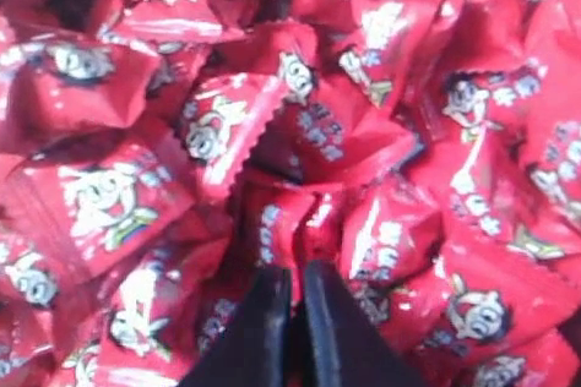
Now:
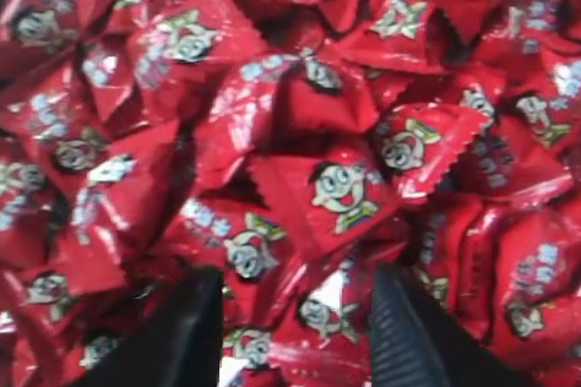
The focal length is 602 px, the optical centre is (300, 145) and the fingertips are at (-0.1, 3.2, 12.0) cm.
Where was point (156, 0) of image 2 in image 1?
out of view
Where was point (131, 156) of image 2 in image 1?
out of view
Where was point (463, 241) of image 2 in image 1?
[301, 230]
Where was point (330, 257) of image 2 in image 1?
[105, 278]
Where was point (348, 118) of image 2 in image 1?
[111, 111]
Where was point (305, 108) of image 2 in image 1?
[58, 106]
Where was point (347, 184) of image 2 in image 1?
[114, 191]
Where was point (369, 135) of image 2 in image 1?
[175, 120]
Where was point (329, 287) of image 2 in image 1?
[131, 304]
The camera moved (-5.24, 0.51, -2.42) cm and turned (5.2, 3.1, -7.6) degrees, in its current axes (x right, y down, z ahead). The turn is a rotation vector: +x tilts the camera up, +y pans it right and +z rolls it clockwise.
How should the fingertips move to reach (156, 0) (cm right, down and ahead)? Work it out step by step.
Same point in image 1: out of view, so can't triangulate
Depth ≈ 15.9 cm
Right of the camera = (x − centre x) × depth / focal length = (156 − 300) × 15.9 / 602 = -3.8 cm
Down from the camera = (y − centre y) × depth / focal length = (0 − 145) × 15.9 / 602 = -3.8 cm
From the fingertips = (right, down, depth) − fingertips = (-3.8, -3.8, 15.9) − (-0.1, 3.2, 12.0) = (-3.7, -7.0, 3.9) cm
Between the fingers? no
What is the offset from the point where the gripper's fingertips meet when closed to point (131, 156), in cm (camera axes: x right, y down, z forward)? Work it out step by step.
Same point in image 1: out of view, so can't triangulate
Depth ≈ 15.0 cm
Right of the camera = (x − centre x) × depth / focal length = (131 − 300) × 15.0 / 602 = -4.2 cm
Down from the camera = (y − centre y) × depth / focal length = (156 − 145) × 15.0 / 602 = 0.3 cm
From the fingertips = (right, down, depth) − fingertips = (-4.2, 0.3, 15.0) − (-0.1, 3.2, 12.0) = (-4.1, -2.9, 3.0) cm
Between the fingers? no
